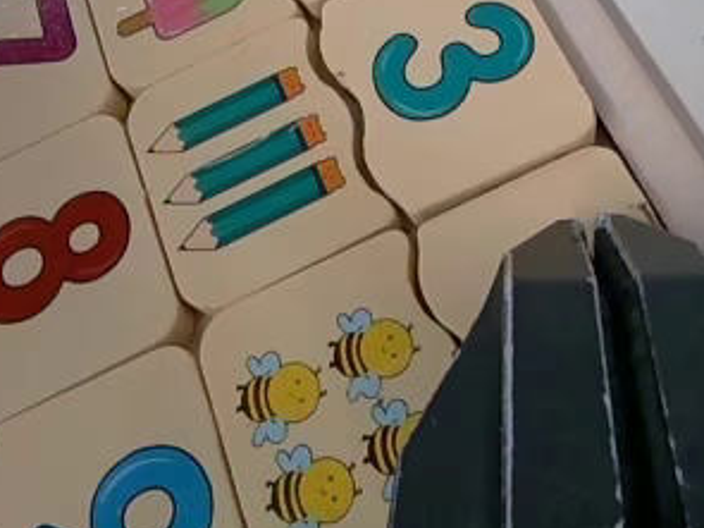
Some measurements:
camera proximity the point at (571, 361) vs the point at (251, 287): The point at (571, 361)
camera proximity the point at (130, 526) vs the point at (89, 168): The point at (130, 526)
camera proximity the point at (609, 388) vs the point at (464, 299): The point at (609, 388)
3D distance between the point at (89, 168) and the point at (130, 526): 0.05 meters
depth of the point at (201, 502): 0.11 meters
